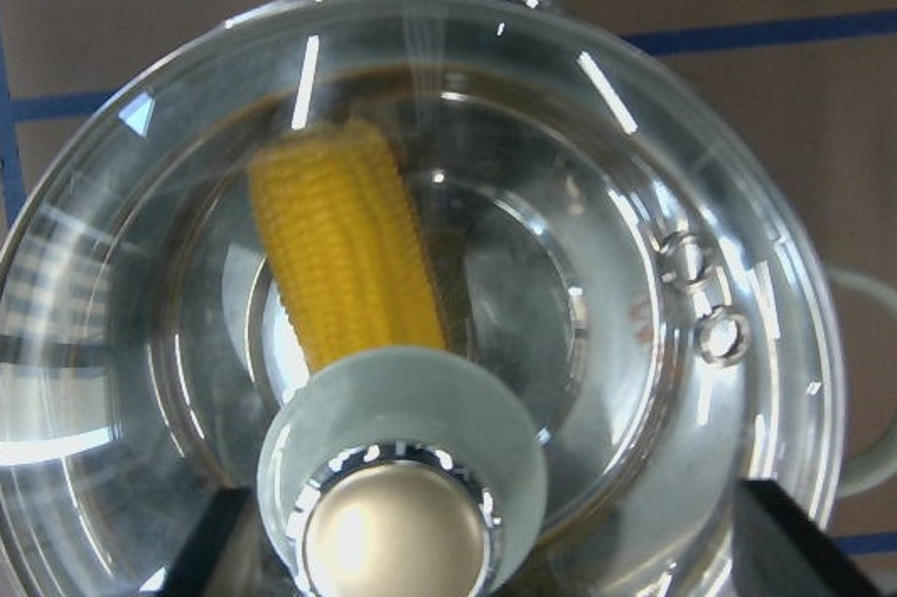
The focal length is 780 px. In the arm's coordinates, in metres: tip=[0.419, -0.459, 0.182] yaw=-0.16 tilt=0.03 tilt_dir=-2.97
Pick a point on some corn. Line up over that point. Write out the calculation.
Corn: pixel (334, 218)
Spot straight below the gripper: (488, 483)
Offset right in the image: about -0.045 m
Offset up in the image: about 0.047 m
Image right, in the arm's axes = (cos(yaw), sin(yaw)) = (cos(-0.16), sin(-0.16)) = (0.987, -0.159)
Image up, in the arm's axes = (-sin(yaw), cos(yaw)) = (0.159, 0.987)
Move = offset right * image right + offset up * image up = -0.045 * (0.987, -0.159) + 0.047 * (0.159, 0.987) = (-0.037, 0.054) m
Target = tip + move = (0.419, -0.459) + (-0.037, 0.054) = (0.382, -0.405) m
Length of the move = sqrt((-0.037)^2 + 0.054^2) = 0.065 m
Lined up to begin with (within 0.02 m)? 0.065 >= 0.02, so no
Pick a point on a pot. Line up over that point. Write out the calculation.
Pot: pixel (626, 287)
Spot straight below the gripper: (488, 483)
Offset right in the image: about 0.053 m
Offset up in the image: about 0.020 m
Image right, in the arm's axes = (cos(yaw), sin(yaw)) = (cos(-0.16), sin(-0.16)) = (0.987, -0.159)
Image up, in the arm's axes = (-sin(yaw), cos(yaw)) = (0.159, 0.987)
Move = offset right * image right + offset up * image up = 0.053 * (0.987, -0.159) + 0.020 * (0.159, 0.987) = (0.055, 0.011) m
Target = tip + move = (0.419, -0.459) + (0.055, 0.011) = (0.474, -0.448) m
Length of the move = sqrt(0.055^2 + 0.011^2) = 0.056 m
Lined up to begin with (within 0.02 m)? 0.056 >= 0.02, so no
